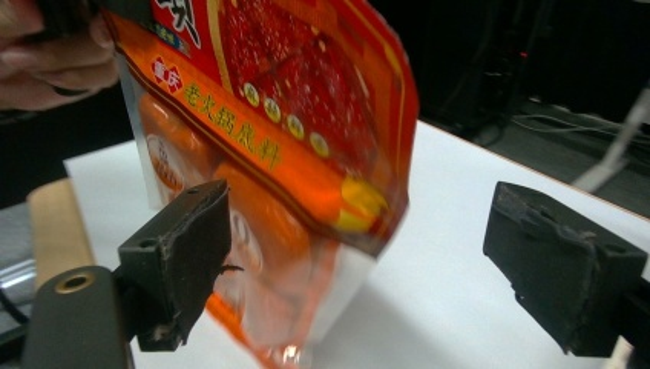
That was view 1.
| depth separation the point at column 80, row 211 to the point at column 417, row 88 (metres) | 1.1 |
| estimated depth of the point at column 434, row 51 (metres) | 1.4 |
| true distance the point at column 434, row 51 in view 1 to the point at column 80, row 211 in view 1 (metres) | 1.4 |
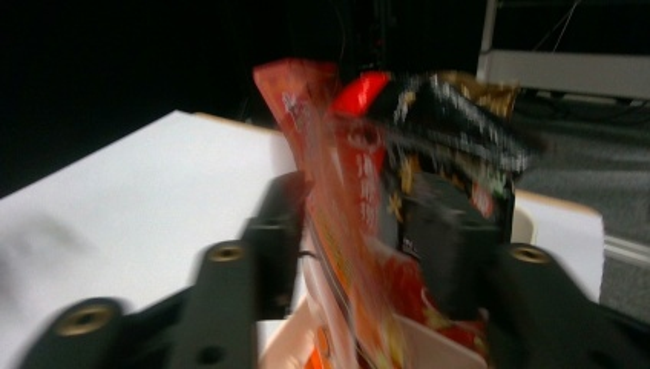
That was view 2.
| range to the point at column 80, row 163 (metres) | 0.6 |
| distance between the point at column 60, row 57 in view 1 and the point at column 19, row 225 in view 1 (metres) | 1.6 |
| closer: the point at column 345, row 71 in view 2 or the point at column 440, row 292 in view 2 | point at column 440, row 292 in view 2 |
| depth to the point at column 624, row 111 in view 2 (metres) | 1.7 |
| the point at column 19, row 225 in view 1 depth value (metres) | 1.3 |
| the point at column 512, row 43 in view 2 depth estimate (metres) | 1.6 |
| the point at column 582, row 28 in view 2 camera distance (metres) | 1.4 |
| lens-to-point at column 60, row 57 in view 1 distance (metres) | 0.2 |
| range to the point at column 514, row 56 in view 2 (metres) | 1.4 |
